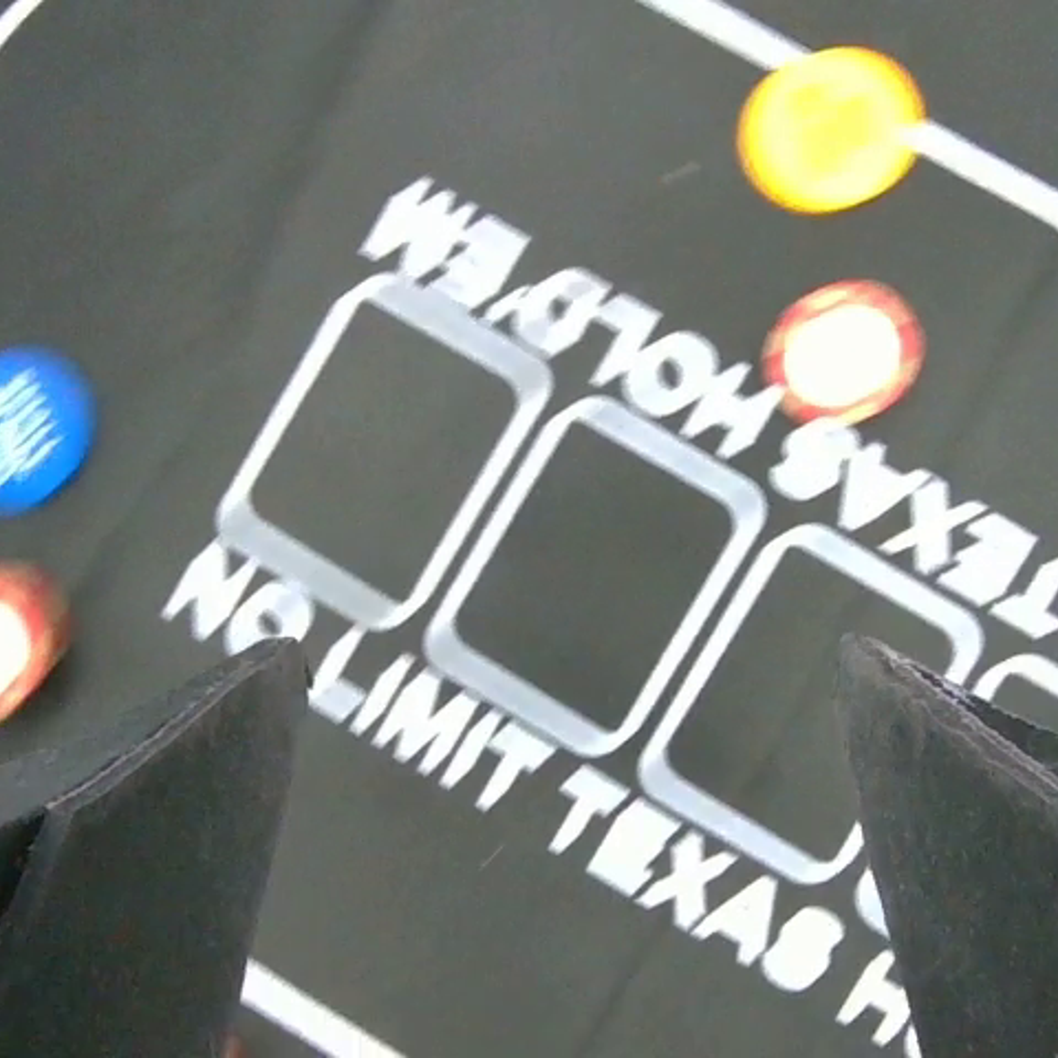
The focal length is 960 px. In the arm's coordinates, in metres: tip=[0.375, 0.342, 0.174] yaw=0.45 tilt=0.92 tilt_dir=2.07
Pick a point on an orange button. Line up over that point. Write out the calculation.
Orange button: pixel (827, 131)
Going straight down, the gripper lands at: (596, 677)
Gap right in the image: about 0.073 m
Gap up in the image: about 0.170 m
Image right, in the arm's axes = (cos(yaw), sin(yaw)) = (cos(0.45), sin(0.45)) = (0.900, 0.435)
Image up, in the arm's axes = (-sin(yaw), cos(yaw)) = (-0.435, 0.900)
Move = gap right * image right + gap up * image up = 0.073 * (0.900, 0.435) + 0.170 * (-0.435, 0.900) = (-0.008, 0.185) m
Goal = tip + move = (0.375, 0.342) + (-0.008, 0.185) = (0.367, 0.527) m
Length of the move = sqrt((-0.008)^2 + 0.185^2) = 0.185 m
Lined up already (within 0.02 m)? 0.185 >= 0.02, so no
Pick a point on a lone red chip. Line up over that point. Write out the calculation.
Lone red chip: pixel (840, 347)
Going straight down, the gripper lands at: (596, 677)
Gap right in the image: about 0.075 m
Gap up in the image: about 0.099 m
Image right, in the arm's axes = (cos(yaw), sin(yaw)) = (cos(0.45), sin(0.45)) = (0.900, 0.435)
Image up, in the arm's axes = (-sin(yaw), cos(yaw)) = (-0.435, 0.900)
Move = gap right * image right + gap up * image up = 0.075 * (0.900, 0.435) + 0.099 * (-0.435, 0.900) = (0.024, 0.122) m
Goal = tip + move = (0.375, 0.342) + (0.024, 0.122) = (0.399, 0.464) m
Length of the move = sqrt(0.024^2 + 0.122^2) = 0.124 m
Lined up already (within 0.02 m)? 0.124 >= 0.02, so no
